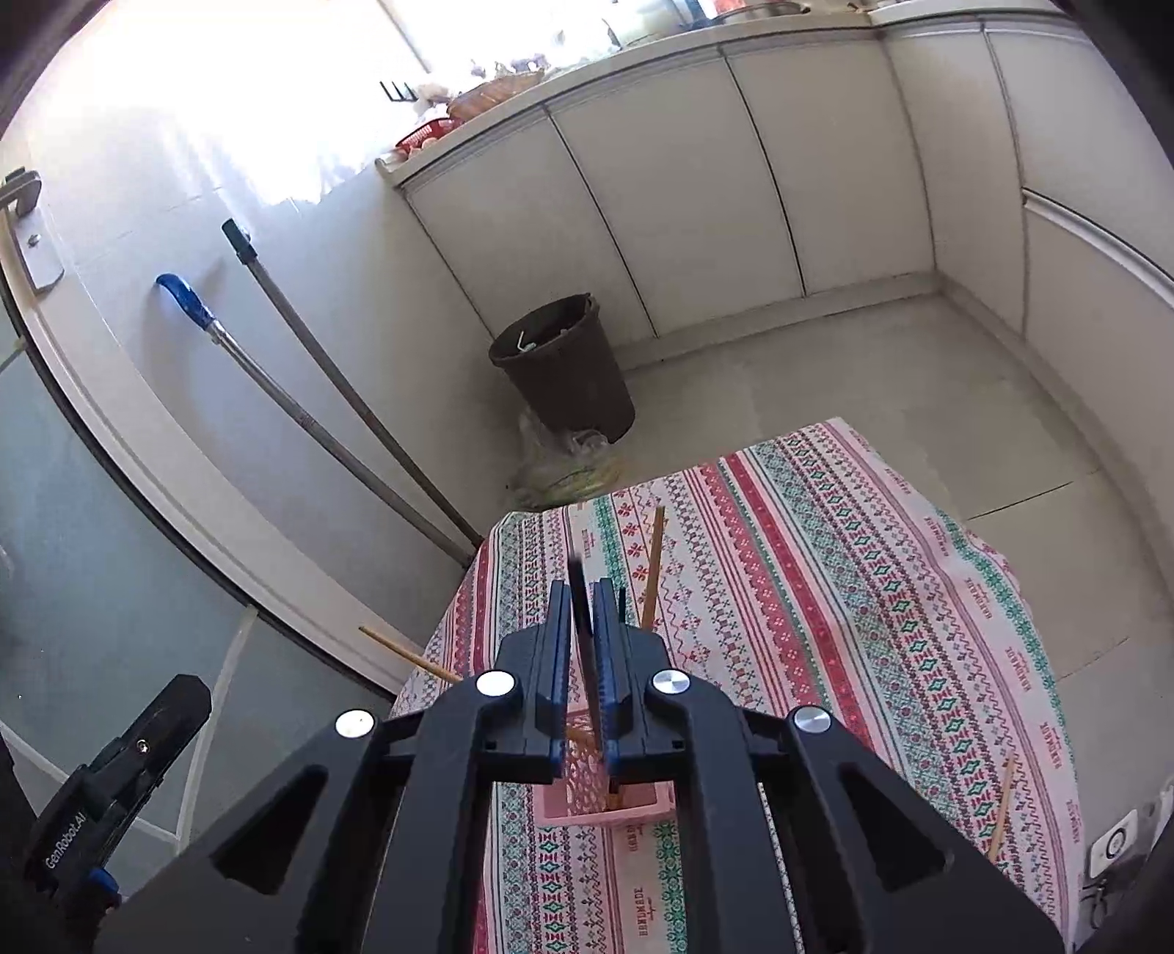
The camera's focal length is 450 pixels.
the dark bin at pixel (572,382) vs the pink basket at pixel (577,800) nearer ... the pink basket
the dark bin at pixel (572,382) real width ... 21.0cm
